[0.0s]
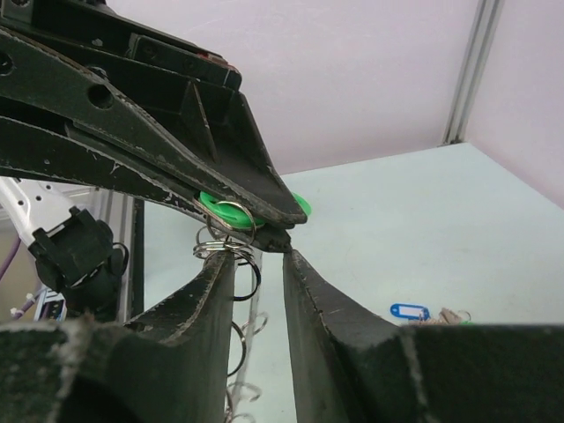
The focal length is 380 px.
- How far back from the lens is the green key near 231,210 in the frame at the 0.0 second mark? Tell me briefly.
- Looks like 12.5 centimetres.
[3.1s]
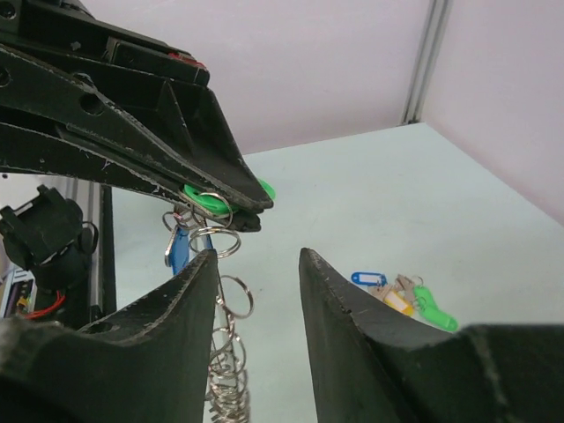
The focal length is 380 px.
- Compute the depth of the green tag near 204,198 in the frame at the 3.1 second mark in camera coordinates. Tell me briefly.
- Somewhere near 15.6 centimetres.
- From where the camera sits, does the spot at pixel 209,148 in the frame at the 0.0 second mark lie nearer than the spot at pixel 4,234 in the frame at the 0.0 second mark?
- Yep.
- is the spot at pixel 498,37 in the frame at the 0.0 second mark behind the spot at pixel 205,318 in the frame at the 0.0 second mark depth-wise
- Yep.
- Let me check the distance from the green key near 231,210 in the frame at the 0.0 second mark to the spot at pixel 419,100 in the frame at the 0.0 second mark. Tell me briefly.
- My estimate is 81.9 centimetres.
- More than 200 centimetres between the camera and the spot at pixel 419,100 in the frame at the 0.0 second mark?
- Nope.
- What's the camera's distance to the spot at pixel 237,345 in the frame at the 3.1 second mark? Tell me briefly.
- I'd estimate 46.3 centimetres.
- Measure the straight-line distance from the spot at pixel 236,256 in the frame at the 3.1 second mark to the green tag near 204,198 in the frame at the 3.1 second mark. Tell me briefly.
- They're about 42.9 centimetres apart.
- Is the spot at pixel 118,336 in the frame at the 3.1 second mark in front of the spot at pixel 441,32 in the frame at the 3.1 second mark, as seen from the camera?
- Yep.
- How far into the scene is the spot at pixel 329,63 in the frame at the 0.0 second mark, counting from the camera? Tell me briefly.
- 73.5 centimetres.
